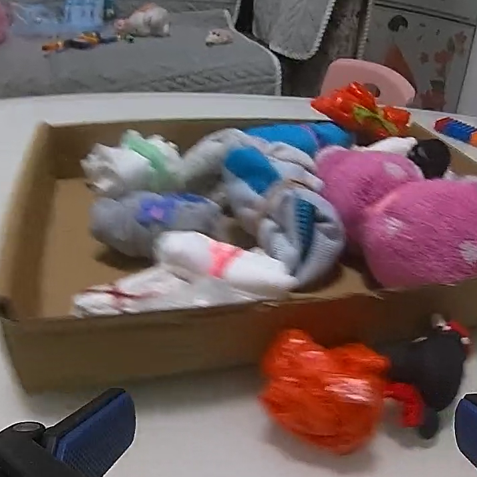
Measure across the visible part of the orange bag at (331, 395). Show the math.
True size ≈ 4.4 cm
Endpoints: (268, 380), (382, 407)
Size in the image = sqrt((382 - 268)^2 + (407 - 380)^2) = 117 px
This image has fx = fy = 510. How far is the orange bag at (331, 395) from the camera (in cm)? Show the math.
Depth = focal length * true size / size in the image = 510 * 4.4 / 117 = 19.2 cm
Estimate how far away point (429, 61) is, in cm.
149.7
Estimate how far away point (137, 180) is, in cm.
27.4
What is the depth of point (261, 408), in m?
0.21
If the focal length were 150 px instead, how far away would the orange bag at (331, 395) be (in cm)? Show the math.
Depth = focal length * true size / size in the image = 150 * 4.4 / 117 = 5.6 cm
